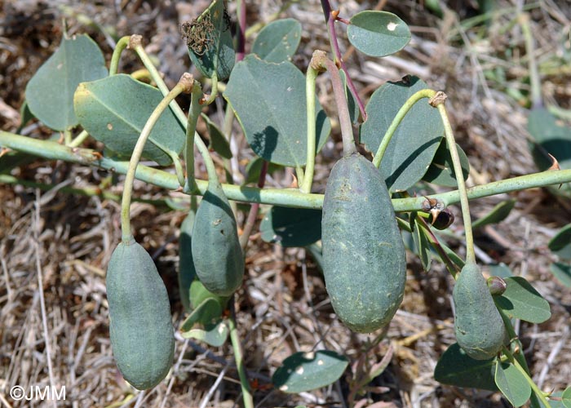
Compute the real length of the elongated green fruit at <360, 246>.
The physical length of the elongated green fruit at <360, 246> comes to roughly 0.045 metres.
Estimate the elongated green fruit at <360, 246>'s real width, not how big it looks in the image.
The breadth of the elongated green fruit at <360, 246> is about 0.020 metres.
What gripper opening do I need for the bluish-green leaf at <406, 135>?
The breadth of the bluish-green leaf at <406, 135> is about 0.026 metres.
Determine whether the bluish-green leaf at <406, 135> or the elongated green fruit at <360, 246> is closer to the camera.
Of the bluish-green leaf at <406, 135> and the elongated green fruit at <360, 246>, nearest the camera position is the elongated green fruit.
